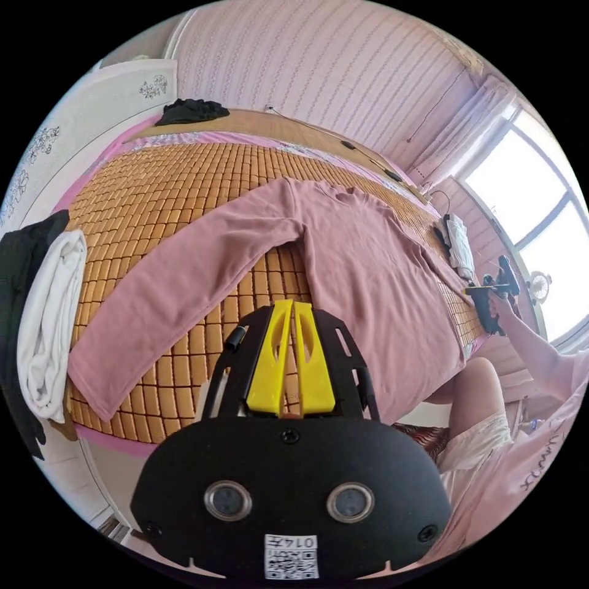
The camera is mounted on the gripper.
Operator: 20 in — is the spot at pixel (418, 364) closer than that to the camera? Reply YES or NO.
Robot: YES
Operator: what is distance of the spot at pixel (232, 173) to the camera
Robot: Approximately 15.4 in
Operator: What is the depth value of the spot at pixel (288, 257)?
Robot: Approximately 12.5 in
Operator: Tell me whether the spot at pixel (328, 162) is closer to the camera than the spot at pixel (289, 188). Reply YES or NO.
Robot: NO
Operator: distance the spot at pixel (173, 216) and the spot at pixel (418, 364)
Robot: Approximately 24.4 in
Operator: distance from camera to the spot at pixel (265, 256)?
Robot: Approximately 12.0 in
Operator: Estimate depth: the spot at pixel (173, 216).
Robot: Approximately 10.9 in
